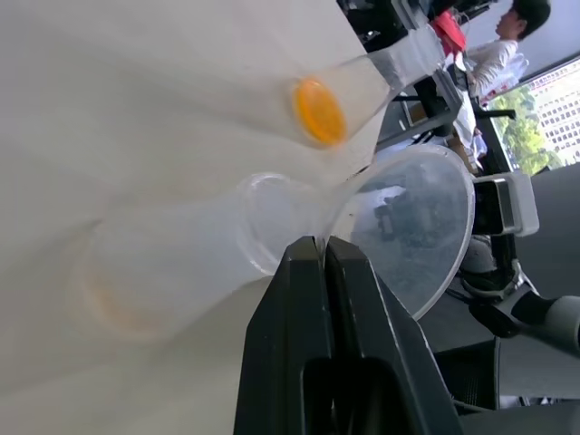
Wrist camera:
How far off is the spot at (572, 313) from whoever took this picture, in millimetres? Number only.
369
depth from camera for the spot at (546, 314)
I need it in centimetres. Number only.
38.5
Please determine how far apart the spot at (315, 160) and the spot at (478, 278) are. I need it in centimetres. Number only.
22.4
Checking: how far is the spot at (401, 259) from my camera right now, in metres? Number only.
0.135
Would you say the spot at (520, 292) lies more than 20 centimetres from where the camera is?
Yes
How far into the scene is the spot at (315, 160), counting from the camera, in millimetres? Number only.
387
